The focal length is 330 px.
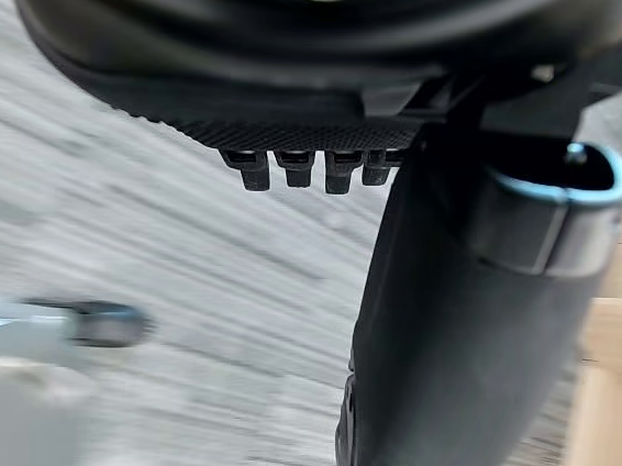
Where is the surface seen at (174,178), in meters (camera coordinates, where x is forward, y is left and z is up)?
(0.586, 0.242, 0.096)

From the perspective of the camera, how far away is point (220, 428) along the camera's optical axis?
1.926 feet

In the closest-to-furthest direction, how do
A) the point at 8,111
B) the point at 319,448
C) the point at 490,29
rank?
the point at 490,29
the point at 8,111
the point at 319,448

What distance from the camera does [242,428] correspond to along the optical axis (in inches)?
23.81

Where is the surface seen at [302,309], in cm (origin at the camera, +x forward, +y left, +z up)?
(68.5, 1.7, -16.1)

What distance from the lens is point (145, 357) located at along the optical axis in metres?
0.541

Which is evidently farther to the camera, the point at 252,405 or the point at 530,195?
the point at 252,405

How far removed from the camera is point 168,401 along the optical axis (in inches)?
21.71

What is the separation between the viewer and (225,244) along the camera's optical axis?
61.9 cm

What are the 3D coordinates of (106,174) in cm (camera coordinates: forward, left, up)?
(53.8, 33.1, 9.5)

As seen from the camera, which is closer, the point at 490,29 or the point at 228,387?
the point at 490,29

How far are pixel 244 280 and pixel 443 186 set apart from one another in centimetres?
60.7

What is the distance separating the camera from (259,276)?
2.116 feet

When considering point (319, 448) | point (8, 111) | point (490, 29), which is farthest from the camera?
point (319, 448)

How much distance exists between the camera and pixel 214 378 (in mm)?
590

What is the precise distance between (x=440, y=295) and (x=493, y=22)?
3.9 centimetres

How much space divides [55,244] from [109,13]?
582 mm

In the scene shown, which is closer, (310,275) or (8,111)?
(8,111)

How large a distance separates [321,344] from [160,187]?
1.459ft

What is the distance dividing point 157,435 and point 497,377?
0.646m

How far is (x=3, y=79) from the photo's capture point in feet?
1.605

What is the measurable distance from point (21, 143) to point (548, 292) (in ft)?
2.161

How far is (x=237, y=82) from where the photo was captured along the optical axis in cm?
5.1
